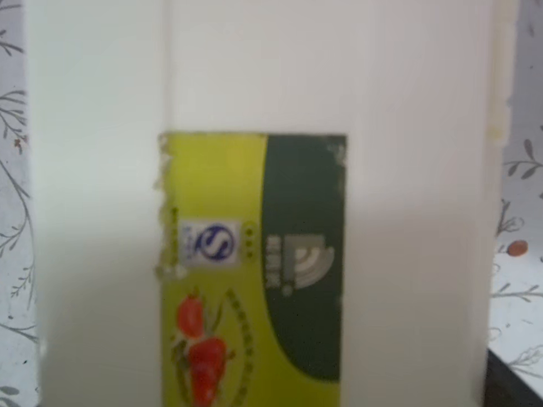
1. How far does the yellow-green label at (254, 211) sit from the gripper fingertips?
5.6 cm
